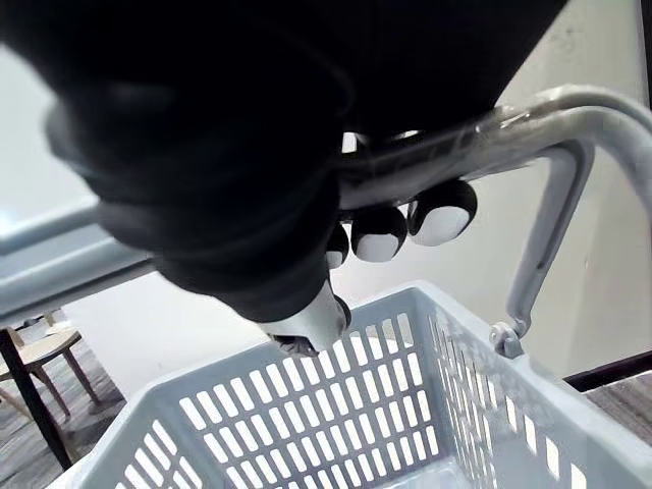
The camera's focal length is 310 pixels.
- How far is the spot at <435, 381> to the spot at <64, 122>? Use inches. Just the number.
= 12
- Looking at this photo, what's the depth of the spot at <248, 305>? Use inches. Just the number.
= 3
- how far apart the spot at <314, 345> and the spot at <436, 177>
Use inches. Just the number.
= 3
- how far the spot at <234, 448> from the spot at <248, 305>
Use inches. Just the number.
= 11
